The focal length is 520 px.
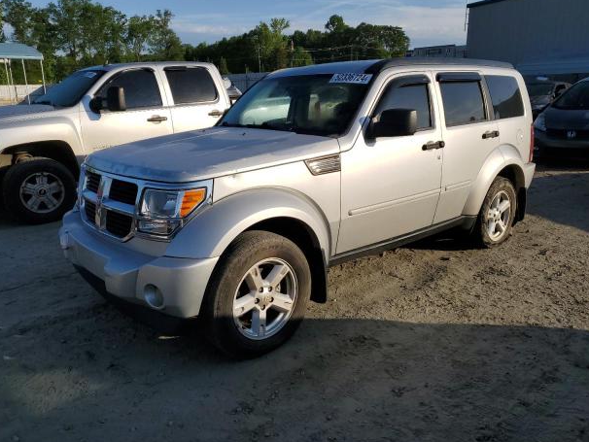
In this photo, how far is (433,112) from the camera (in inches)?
175

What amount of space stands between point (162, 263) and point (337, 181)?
140 centimetres

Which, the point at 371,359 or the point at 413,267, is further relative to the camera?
the point at 413,267

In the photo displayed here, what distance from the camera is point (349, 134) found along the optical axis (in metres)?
3.80

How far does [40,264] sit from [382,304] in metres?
3.33

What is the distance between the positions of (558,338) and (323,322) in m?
1.64

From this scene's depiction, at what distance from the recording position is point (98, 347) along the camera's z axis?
3.54 meters

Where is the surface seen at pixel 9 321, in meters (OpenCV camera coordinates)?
(-2.15, 0.75, 3.90)

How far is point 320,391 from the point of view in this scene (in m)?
3.05

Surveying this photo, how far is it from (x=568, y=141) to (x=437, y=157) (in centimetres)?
676

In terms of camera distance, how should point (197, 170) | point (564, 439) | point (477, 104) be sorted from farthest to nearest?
point (477, 104) > point (197, 170) > point (564, 439)

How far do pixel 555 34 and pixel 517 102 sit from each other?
32493mm

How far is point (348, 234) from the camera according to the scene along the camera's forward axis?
3884 mm

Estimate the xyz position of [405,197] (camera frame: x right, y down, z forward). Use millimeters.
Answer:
(903, -190, 4217)

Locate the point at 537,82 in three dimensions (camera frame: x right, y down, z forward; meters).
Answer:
(7.34, -4.19, 15.67)

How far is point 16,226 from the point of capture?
6521 mm

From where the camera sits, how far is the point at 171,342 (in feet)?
11.9

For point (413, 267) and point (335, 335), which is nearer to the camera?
point (335, 335)

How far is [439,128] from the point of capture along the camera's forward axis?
14.6 feet

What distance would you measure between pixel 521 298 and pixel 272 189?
92.5 inches

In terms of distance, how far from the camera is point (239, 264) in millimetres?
3078

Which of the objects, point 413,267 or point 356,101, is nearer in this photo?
point 356,101

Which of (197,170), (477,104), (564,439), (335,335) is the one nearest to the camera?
(564,439)
